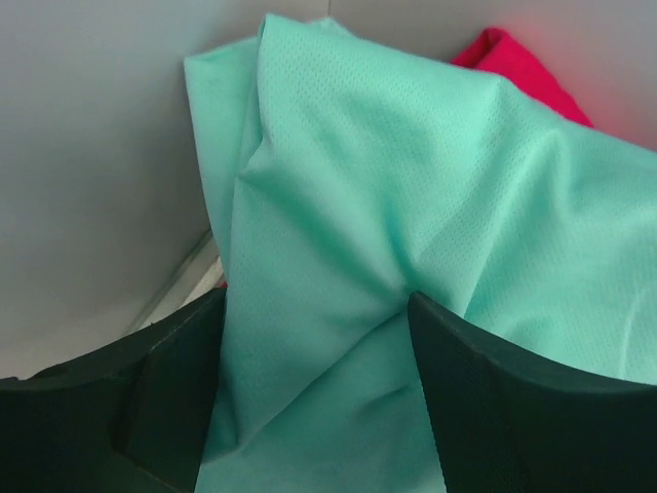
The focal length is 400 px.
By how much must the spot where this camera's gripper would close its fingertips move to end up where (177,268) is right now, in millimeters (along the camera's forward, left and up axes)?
(98, 87, 7)

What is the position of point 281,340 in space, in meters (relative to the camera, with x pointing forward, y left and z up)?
(0.127, 0.012, -0.028)

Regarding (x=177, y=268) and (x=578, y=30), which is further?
(x=177, y=268)

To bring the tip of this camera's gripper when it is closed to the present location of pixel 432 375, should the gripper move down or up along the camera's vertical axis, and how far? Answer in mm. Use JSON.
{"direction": "down", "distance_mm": 18}

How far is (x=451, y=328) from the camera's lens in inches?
4.05

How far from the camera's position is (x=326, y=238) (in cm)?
12.6

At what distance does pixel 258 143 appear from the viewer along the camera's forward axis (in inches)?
5.06

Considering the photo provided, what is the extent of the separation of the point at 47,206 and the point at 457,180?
0.144m

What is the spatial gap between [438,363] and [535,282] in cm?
5.2

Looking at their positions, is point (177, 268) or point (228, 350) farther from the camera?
point (177, 268)

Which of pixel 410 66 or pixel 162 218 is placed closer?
pixel 410 66

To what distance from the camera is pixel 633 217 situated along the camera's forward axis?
133 mm

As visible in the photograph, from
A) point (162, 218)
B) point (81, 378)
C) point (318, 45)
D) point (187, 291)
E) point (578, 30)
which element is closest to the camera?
point (81, 378)

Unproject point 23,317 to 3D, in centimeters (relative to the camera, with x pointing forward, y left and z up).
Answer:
(17.0, 12.7, -2.9)

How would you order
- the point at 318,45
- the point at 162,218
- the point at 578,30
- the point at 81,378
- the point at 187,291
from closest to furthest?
1. the point at 81,378
2. the point at 318,45
3. the point at 578,30
4. the point at 162,218
5. the point at 187,291

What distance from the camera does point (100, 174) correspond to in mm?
156

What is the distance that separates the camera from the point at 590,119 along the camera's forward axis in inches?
6.63

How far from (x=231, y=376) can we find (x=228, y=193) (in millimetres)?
60

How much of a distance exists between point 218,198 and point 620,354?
14.7cm

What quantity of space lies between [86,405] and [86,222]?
12.9 cm

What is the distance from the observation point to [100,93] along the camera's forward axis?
13.1cm

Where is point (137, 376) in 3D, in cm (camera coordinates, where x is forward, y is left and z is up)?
(7.7, 3.5, -2.4)

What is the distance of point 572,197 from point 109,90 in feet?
0.527

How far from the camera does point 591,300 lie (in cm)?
13.8

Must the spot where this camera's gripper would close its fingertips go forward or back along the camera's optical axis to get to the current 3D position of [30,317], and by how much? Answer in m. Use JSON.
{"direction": "forward", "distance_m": 0.025}

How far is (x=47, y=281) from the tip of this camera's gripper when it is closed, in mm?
117

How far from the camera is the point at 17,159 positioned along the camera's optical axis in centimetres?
12.0
